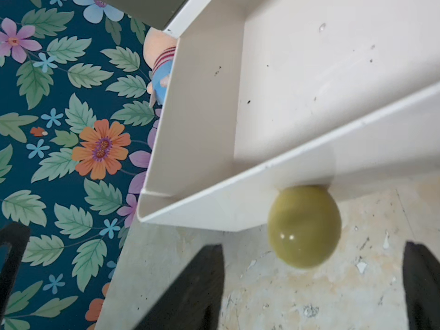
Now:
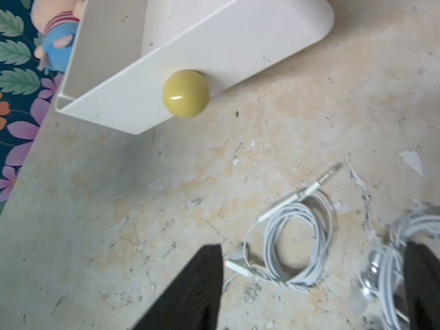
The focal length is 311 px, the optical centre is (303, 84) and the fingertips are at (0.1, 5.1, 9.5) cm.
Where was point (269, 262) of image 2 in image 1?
out of view
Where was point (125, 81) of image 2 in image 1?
[215, 197]
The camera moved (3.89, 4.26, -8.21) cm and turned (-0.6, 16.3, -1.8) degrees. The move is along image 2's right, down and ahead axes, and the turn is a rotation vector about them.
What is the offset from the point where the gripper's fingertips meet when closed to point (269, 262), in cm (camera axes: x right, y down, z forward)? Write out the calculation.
Same point in image 1: out of view, so can't triangulate
Estimated depth: about 22.9 cm
Right of the camera: about -2.5 cm
Down from the camera: about 12.3 cm
From the fingertips = (right, down, depth) - fingertips = (-2.5, 12.3, 22.9) - (0.1, 5.1, 9.5) = (-2.6, 7.2, 13.4) cm
Between the fingers? no
